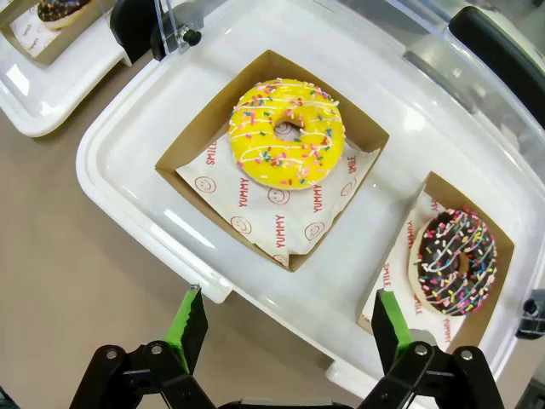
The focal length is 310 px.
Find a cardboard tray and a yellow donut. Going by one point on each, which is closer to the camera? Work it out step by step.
Cardboard tray: pixel (269, 66), depth ≈ 25.1 cm
Yellow donut: pixel (288, 165), depth ≈ 22.4 cm
Depths: 22.4 < 25.1
Closer: yellow donut
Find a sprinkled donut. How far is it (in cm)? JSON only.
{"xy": [453, 250], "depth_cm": 22.2}
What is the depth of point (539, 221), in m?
0.276
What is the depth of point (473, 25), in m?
0.071
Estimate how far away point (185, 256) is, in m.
0.221
